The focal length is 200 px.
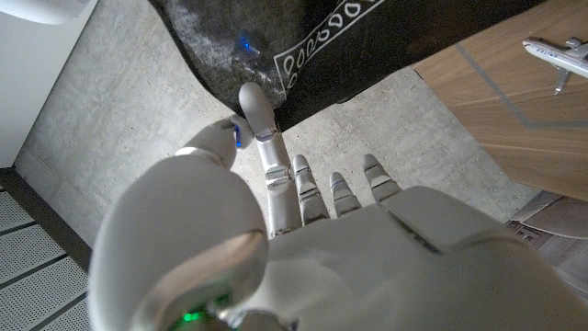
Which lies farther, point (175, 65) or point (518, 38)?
point (175, 65)

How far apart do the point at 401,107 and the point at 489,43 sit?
31.4 centimetres

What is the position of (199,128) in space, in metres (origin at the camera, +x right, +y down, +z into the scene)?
(-0.376, -0.164, 0.854)

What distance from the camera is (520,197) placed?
714mm

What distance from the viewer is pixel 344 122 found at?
771mm

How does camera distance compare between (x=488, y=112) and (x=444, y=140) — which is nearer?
(x=488, y=112)

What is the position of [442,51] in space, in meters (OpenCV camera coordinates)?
(0.404, -0.289, 0.541)

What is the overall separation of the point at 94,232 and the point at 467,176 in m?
1.639

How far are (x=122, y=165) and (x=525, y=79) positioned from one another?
4.419ft

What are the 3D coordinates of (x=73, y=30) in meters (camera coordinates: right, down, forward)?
(-0.901, -0.537, 0.854)

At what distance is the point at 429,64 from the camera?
0.620 m

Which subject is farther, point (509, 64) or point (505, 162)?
point (505, 162)

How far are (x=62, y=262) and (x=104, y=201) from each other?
0.946ft

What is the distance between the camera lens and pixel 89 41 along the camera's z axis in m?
0.860

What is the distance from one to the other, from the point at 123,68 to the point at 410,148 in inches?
46.81

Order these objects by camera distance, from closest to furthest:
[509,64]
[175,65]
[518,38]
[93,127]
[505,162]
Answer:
1. [518,38]
2. [509,64]
3. [505,162]
4. [175,65]
5. [93,127]

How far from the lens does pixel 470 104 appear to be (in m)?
0.599

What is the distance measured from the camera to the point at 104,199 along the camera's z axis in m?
0.967

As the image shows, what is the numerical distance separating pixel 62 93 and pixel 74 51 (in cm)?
18.2

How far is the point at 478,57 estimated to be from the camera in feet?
1.536

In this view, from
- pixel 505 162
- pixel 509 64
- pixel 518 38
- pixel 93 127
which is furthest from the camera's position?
pixel 93 127

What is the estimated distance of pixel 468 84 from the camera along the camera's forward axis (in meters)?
0.551

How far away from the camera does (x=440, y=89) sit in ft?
2.188
